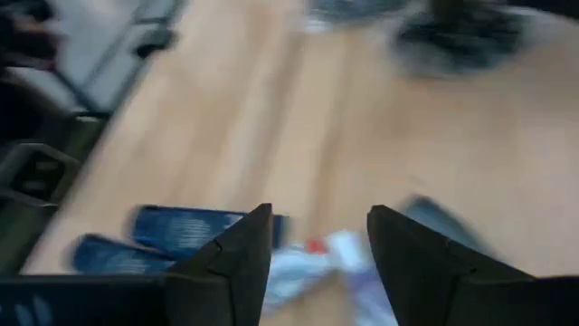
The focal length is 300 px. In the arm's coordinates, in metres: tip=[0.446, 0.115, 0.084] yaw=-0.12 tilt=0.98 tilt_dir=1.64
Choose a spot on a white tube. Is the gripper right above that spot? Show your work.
White tube: at (336, 254)
Spot straight below the gripper: (344, 264)
Gap right in the image ≈ -0.004 m
Gap up in the image ≈ 0.008 m
Image right, in the arm's axes = (cos(yaw), sin(yaw)) = (cos(-0.12), sin(-0.12)) = (0.993, -0.120)
Image up, in the arm's axes = (-sin(yaw), cos(yaw)) = (0.120, 0.993)
Move = gap right × image right + gap up × image up = -0.004 × (0.993, -0.120) + 0.008 × (0.120, 0.993) = (-0.003, 0.008) m
Target = tip + move = (0.446, 0.115) + (-0.003, 0.008) = (0.443, 0.123) m
Distance to move = √((-0.003)² + 0.008²) = 0.009 m
Lined up (within 0.02 m)? 0.009 < 0.02, so yes
